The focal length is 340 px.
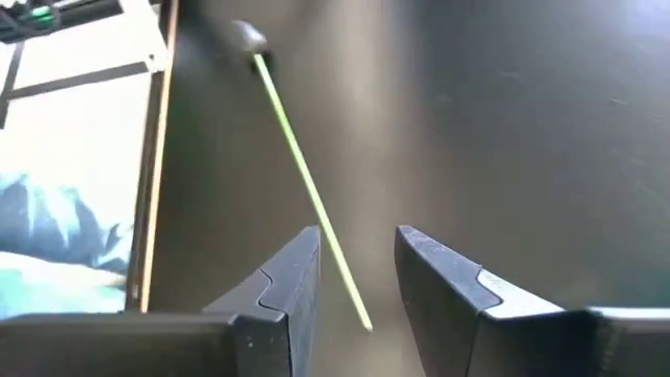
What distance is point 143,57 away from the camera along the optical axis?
40.2cm

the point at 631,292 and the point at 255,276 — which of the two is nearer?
the point at 255,276

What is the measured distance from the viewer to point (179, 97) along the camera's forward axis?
38.5cm

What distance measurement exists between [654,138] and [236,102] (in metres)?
0.37

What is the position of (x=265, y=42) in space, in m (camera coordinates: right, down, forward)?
(-0.075, -0.159, 0.378)

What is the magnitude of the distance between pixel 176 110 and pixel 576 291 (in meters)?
0.41

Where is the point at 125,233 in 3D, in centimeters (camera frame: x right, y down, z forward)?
(-21.7, 5.0, 35.2)

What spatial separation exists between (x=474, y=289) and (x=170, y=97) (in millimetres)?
406

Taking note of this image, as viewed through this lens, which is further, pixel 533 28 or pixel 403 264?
pixel 533 28

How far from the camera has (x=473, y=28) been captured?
0.32 m

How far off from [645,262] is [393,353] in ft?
0.64

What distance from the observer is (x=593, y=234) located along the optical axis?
0.830 ft

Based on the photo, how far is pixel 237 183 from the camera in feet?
1.10

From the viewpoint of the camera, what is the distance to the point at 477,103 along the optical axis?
0.992ft

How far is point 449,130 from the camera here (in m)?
0.30

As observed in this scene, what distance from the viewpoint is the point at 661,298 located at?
0.23 m

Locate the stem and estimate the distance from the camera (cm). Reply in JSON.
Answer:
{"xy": [316, 200], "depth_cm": 31.2}

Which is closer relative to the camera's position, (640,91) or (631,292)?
(631,292)
